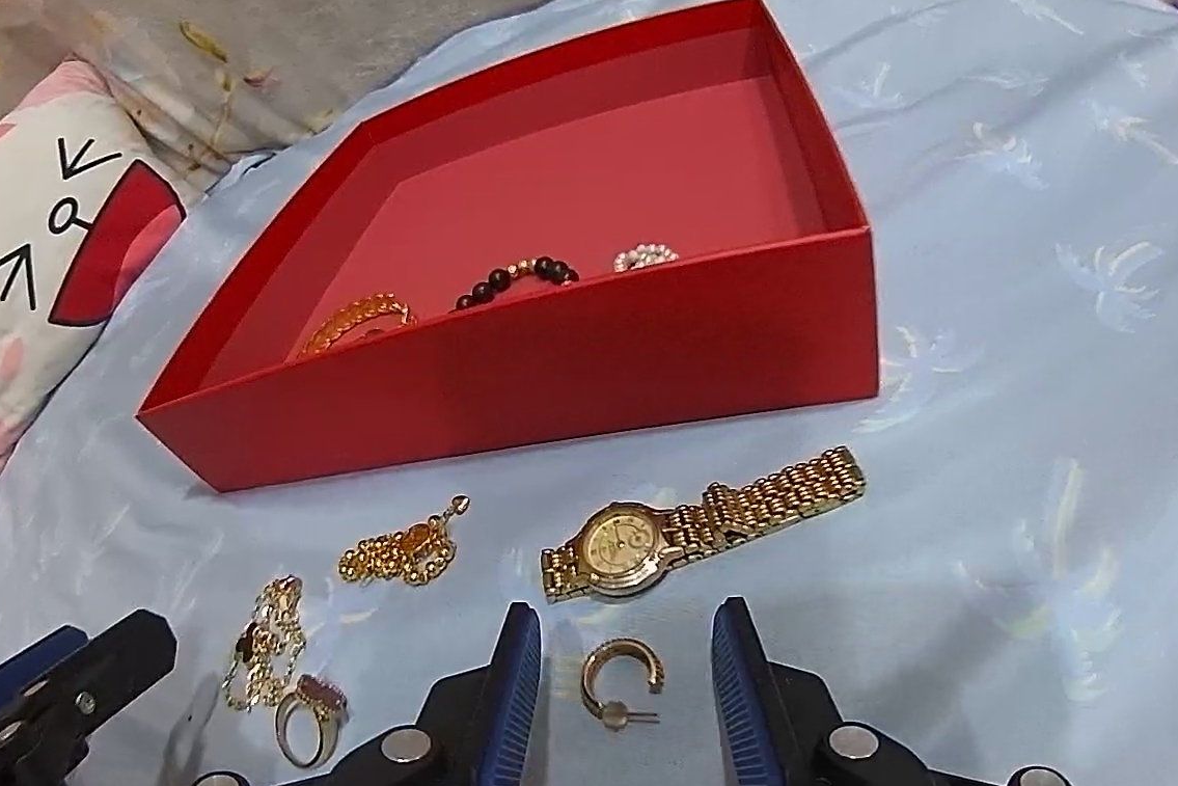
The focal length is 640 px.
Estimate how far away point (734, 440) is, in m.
0.16
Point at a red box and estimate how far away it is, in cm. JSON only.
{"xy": [681, 129], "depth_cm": 27.5}
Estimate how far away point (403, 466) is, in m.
0.19
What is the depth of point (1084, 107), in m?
0.20
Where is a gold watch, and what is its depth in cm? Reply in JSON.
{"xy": [629, 546], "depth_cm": 14.3}
